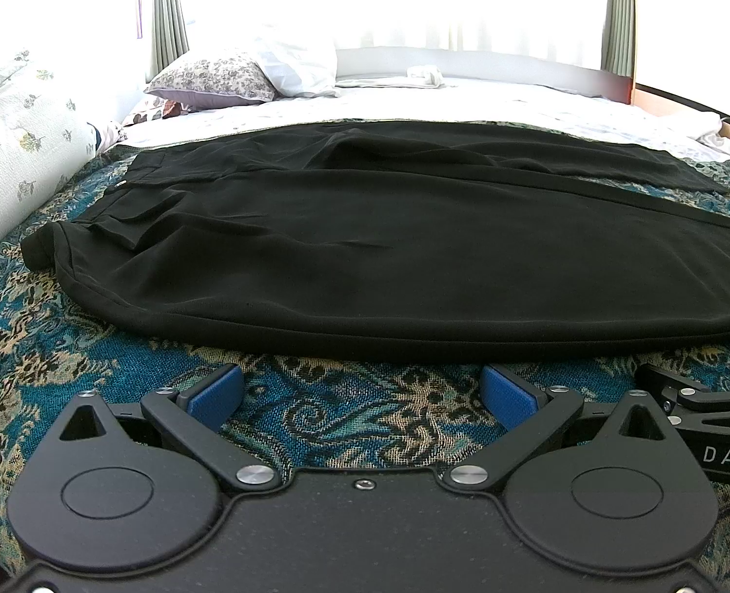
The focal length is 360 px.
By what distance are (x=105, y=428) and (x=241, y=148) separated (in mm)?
388

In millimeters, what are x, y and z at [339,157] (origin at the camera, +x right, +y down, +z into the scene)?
(-24, -128, 321)

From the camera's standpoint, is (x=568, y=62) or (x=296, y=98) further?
(x=568, y=62)

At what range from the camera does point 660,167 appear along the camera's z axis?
40.4 centimetres

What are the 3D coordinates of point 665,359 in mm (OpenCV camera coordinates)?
(160, 35, 143)

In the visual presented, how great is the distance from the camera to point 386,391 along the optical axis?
0.14m

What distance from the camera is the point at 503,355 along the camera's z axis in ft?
0.49

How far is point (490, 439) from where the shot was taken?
0.12m

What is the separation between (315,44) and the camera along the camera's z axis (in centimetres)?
88.6

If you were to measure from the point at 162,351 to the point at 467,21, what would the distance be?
170.1 centimetres

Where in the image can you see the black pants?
(391, 247)

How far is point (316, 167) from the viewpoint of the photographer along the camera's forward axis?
1.072ft

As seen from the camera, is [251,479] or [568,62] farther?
[568,62]

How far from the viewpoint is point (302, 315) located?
0.526ft

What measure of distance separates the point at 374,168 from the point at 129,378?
263 mm

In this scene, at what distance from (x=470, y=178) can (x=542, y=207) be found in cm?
7.6

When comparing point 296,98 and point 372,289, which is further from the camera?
point 296,98

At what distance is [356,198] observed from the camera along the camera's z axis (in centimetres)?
28.0
